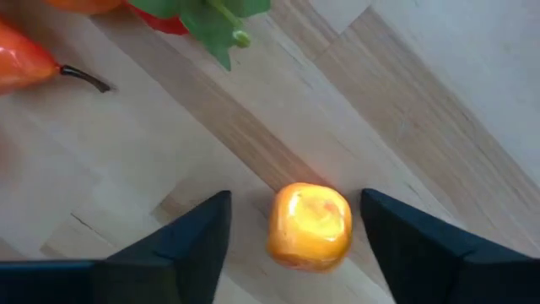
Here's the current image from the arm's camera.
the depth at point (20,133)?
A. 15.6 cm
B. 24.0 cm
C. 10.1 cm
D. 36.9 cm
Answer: C
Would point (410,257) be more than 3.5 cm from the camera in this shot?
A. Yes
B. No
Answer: A
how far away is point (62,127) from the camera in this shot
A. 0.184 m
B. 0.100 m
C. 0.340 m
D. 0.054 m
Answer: B
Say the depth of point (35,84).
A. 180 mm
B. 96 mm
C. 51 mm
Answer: B
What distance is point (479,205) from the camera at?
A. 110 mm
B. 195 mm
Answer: A
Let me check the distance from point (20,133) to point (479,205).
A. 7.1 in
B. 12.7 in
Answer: A
